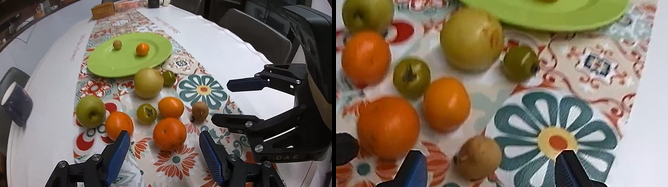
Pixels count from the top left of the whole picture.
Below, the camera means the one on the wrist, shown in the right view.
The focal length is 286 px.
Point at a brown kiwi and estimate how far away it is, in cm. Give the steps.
Position in the image: (479, 157)
Endpoints: (461, 146), (495, 170)
Apparent span = sqrt((495 - 461)**2 + (170 - 146)**2) = 42 px
Physical span ~ 2.5 cm
Depth = focal length * physical span / apparent span = 286 * 2.5 / 42 = 17.0 cm
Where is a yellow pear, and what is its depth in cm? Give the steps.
Position in the image: (471, 38)
Endpoints: (441, 28), (501, 53)
Apparent span = sqrt((501 - 441)**2 + (53 - 28)**2) = 65 px
Physical span ~ 4.8 cm
Depth = focal length * physical span / apparent span = 286 * 4.8 / 65 = 21.1 cm
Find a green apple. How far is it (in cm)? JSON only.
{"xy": [368, 9], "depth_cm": 22.1}
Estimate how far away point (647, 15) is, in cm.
30.4
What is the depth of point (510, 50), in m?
0.218
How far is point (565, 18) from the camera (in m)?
0.258
